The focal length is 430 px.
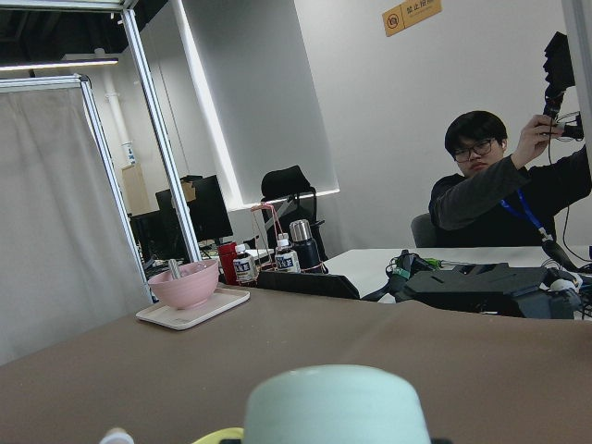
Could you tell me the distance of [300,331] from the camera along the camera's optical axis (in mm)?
809

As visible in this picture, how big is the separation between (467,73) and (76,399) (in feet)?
7.995

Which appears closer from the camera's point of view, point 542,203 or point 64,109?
point 542,203

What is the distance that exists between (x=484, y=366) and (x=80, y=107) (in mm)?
1815

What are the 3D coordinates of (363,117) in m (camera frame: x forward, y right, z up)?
(3.039, 0.468, 0.736)

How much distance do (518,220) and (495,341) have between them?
36.29 inches

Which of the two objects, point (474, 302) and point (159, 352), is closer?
point (474, 302)

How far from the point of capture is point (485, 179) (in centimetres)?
121.5

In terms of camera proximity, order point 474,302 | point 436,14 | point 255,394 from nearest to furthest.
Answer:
point 255,394, point 474,302, point 436,14

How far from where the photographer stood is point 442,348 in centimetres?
60.9

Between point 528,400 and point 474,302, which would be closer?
point 528,400

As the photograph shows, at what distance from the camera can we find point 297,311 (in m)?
0.925

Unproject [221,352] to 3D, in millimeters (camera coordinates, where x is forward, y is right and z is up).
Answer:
(803, -142, -248)

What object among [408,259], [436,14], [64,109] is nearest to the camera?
[408,259]

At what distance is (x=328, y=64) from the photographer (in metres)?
3.124

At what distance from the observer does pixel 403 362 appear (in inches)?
23.56

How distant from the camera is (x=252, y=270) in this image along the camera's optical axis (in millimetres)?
1280

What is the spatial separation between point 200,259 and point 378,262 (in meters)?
0.627

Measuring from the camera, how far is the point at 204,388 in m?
0.676

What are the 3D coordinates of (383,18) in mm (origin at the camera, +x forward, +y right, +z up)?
(2701, 545, 1275)

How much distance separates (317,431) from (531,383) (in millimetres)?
468

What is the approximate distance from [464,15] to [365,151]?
1.070m

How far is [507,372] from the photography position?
515 millimetres
